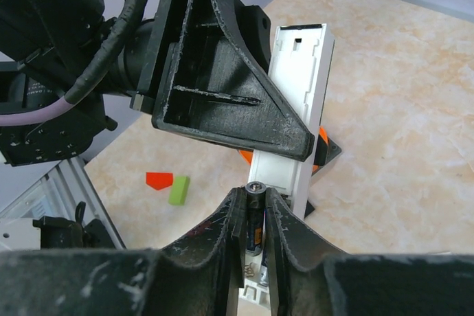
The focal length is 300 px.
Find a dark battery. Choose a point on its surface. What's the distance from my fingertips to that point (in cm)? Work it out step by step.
Where the fingertips would meet: pixel (254, 194), depth ~ 14.9 cm
Dark battery: pixel (254, 223), depth ~ 14.2 cm
Ahead = object depth - fingertip depth = 14.2 - 14.9 = -0.7 cm
Right of the fingertips ~ 0.0 cm
Down from the fingertips ~ 1.3 cm
Total distance = sqrt(ahead**2 + right**2 + down**2) = sqrt((-0.7)**2 + 0.0**2 + 1.3**2) = 1.5 cm
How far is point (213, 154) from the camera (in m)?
0.549
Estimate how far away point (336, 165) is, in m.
0.465
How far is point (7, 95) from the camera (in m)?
0.222
